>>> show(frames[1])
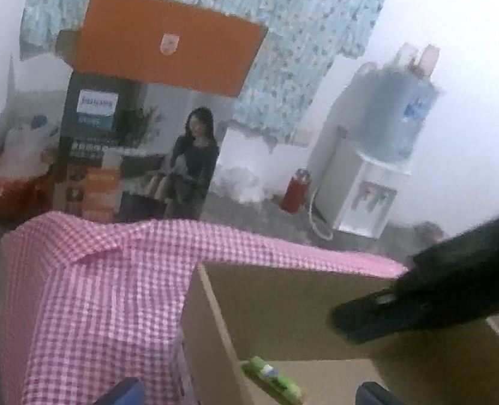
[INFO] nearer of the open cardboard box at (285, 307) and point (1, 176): The open cardboard box at (285, 307)
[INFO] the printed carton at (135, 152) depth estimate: 1.13m
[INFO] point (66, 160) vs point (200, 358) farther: Point (66, 160)
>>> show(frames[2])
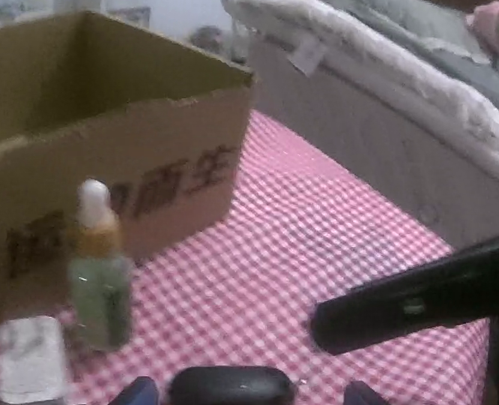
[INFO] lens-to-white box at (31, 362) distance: 0.16m
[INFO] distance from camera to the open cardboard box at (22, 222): 0.19m
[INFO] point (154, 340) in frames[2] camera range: 0.23m
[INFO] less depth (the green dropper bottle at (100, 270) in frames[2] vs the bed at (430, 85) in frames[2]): The green dropper bottle
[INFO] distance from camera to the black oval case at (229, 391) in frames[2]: 0.20m
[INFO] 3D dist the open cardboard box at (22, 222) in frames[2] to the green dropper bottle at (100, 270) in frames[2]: 0.04m
